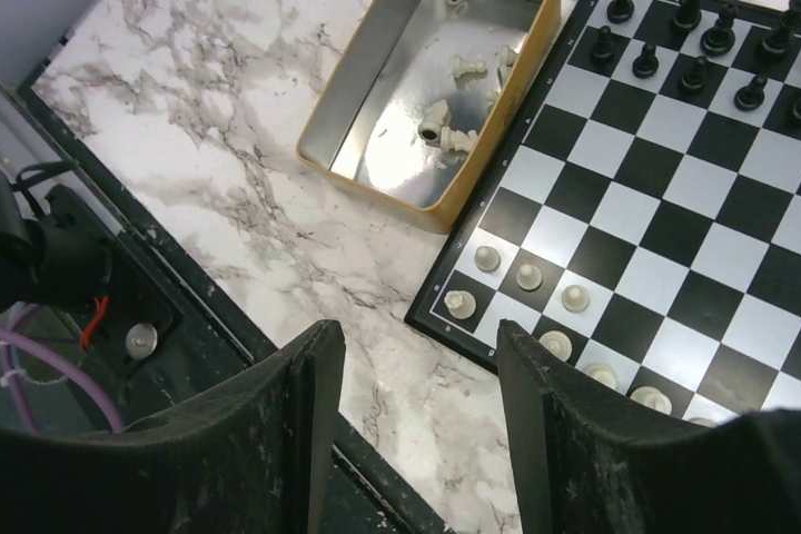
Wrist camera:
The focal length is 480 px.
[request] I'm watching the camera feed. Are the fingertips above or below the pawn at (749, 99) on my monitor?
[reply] below
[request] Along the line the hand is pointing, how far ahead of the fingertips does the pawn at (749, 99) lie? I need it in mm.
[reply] about 176 mm
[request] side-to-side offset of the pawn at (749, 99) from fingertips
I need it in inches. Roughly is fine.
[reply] right 8 in
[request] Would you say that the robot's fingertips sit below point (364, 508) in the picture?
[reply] no
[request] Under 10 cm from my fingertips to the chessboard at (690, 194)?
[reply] no
